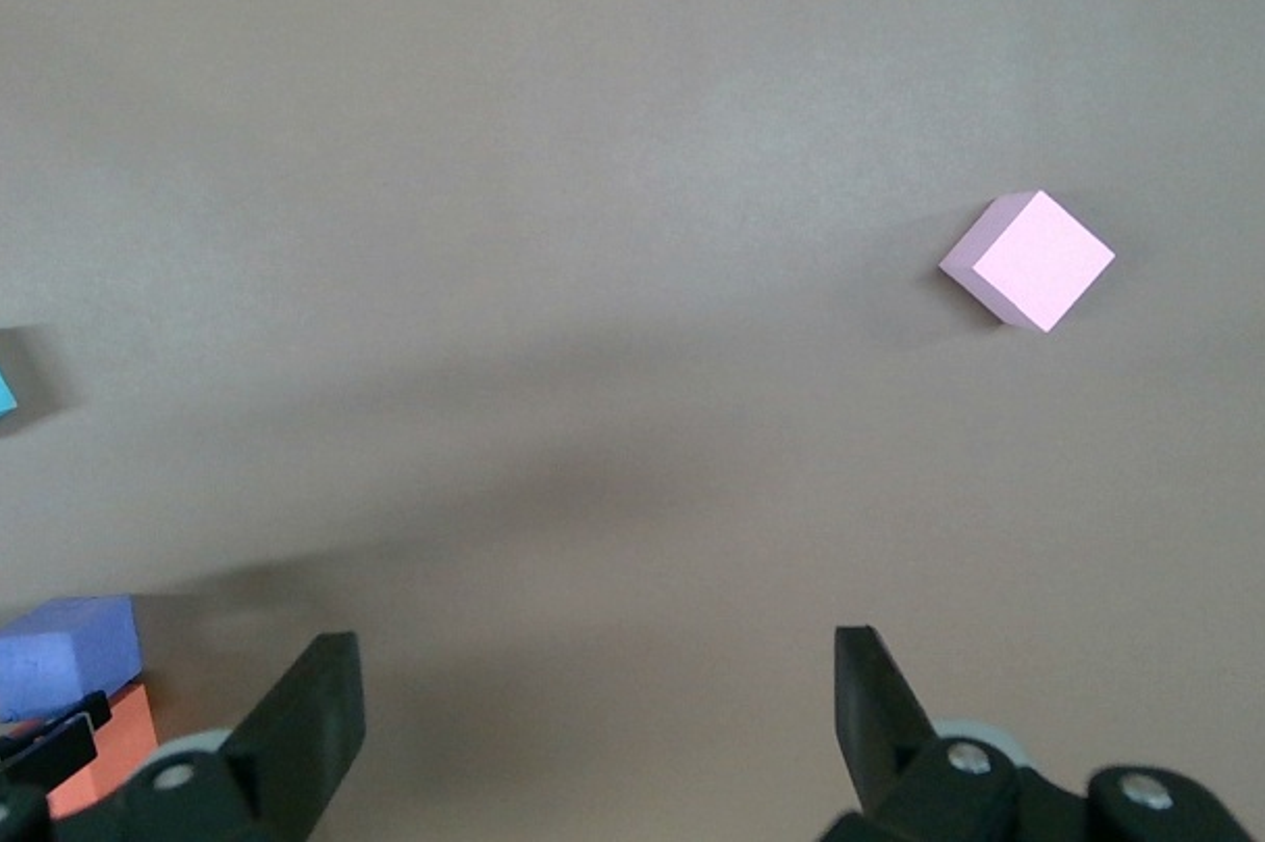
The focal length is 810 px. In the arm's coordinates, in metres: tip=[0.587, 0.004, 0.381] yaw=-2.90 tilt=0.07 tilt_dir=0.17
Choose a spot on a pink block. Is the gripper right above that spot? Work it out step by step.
Pink block: at (1026, 260)
Going straight down, the gripper lands at: (670, 370)
Error right in the picture: about 0.211 m
Error up in the picture: about 0.074 m
Picture right, in the arm's axes = (cos(yaw), sin(yaw)) = (cos(-2.90), sin(-2.90)) = (-0.971, -0.239)
Picture up, in the arm's axes = (-sin(yaw), cos(yaw)) = (0.239, -0.971)
Move = error right * picture right + error up * picture up = 0.211 * (-0.971, -0.239) + 0.074 * (0.239, -0.971) = (-0.187, -0.122) m
Goal = tip + move = (0.587, 0.004) + (-0.187, -0.122) = (0.400, -0.118) m
Distance to move = sqrt((-0.187)^2 + (-0.122)^2) = 0.223 m
Lined up (within 0.02 m)? 0.223 >= 0.02, so no
